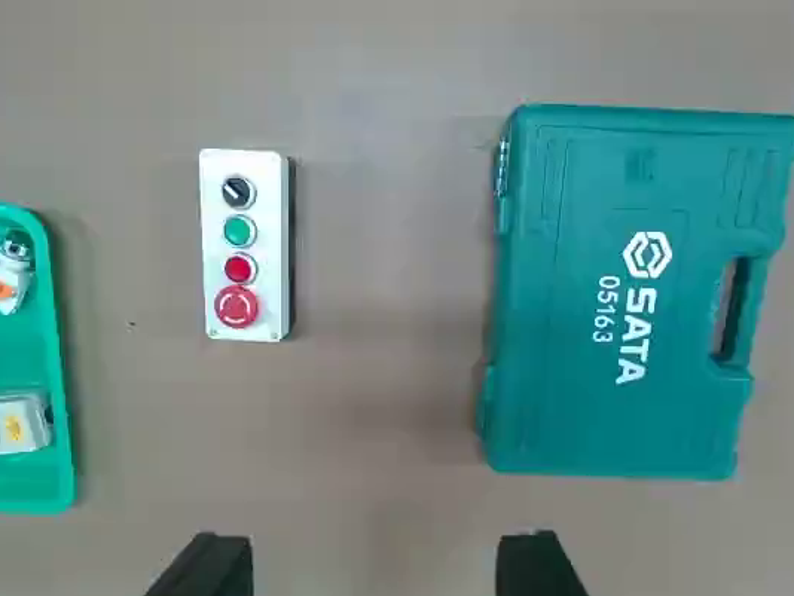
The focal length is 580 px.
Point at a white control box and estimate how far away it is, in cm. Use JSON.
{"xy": [243, 185], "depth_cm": 49.0}
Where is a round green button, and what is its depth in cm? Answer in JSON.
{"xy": [240, 229], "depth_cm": 50.1}
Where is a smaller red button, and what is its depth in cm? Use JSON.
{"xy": [240, 271], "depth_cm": 51.0}
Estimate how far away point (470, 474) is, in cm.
64.9
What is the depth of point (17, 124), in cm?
55.0
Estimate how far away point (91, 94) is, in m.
0.54
